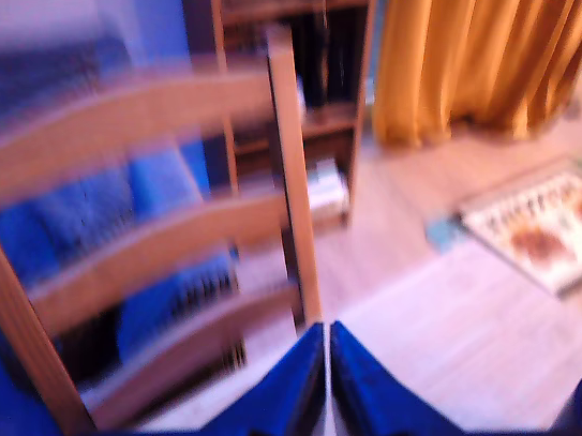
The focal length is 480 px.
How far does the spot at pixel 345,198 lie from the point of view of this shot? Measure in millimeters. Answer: approx. 1463 mm
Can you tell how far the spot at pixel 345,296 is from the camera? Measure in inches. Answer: approx. 53 in
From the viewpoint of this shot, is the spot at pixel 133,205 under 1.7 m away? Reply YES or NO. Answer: YES
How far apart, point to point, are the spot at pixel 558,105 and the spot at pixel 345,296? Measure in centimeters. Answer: approx. 128 cm
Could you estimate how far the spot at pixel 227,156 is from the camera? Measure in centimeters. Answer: approx. 124 cm
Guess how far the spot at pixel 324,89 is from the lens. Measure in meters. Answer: approx. 1.26 m
